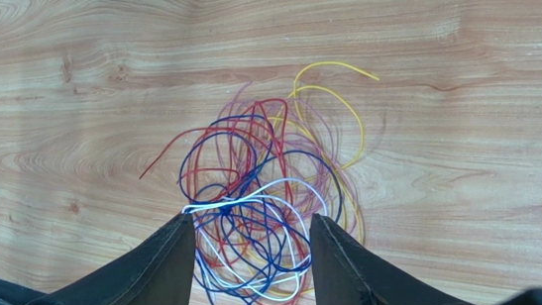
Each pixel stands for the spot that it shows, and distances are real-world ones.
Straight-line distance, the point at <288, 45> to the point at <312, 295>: 22.2 cm.
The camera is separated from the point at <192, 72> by 43.1 cm.
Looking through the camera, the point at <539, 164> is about 29.9 cm away.
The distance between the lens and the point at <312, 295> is 36.8 cm.
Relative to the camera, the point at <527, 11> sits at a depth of 30.6 cm.
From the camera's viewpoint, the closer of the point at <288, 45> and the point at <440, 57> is the point at <440, 57>.
